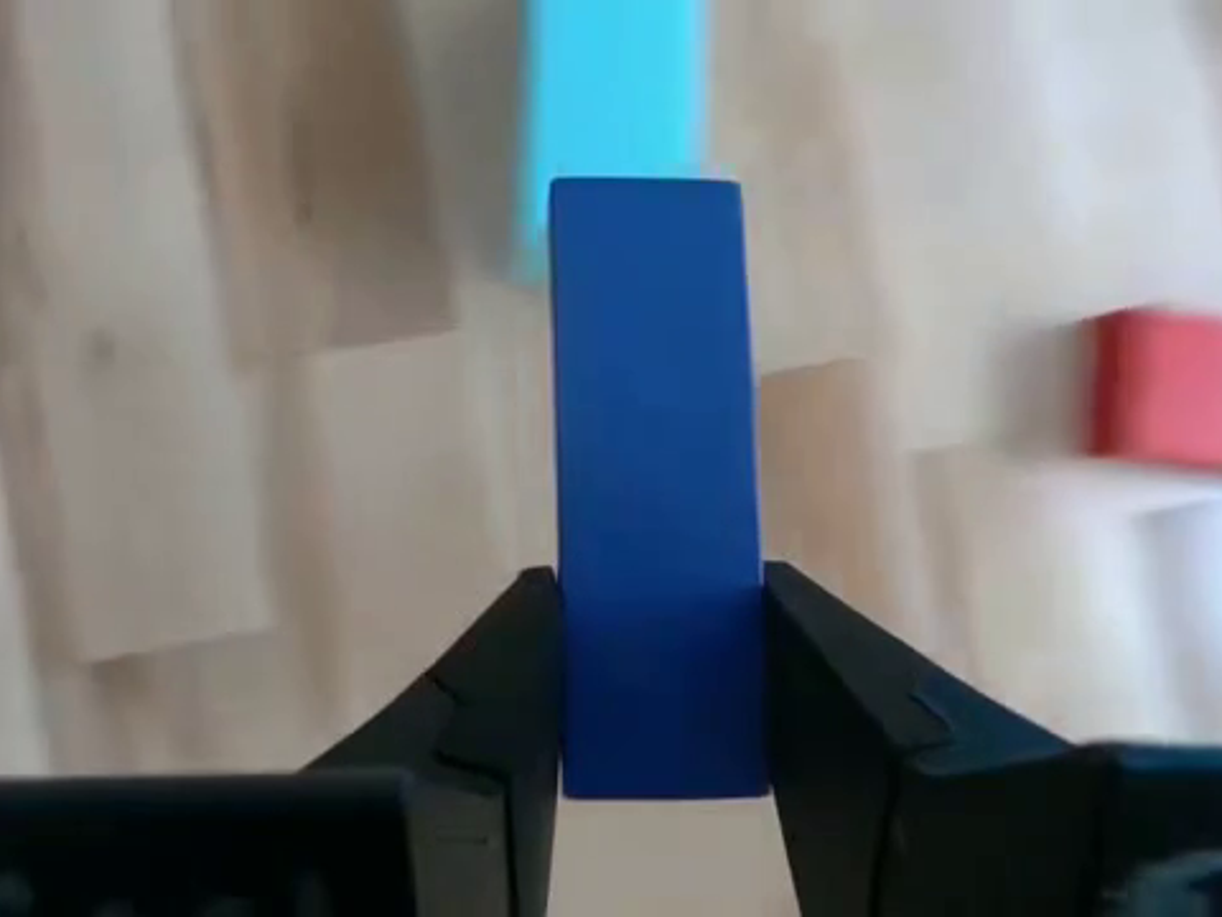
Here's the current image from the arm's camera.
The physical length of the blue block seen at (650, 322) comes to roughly 7.0 centimetres.
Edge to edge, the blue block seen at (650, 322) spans 2.2 centimetres.
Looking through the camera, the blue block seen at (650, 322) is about 9.6 centimetres away.
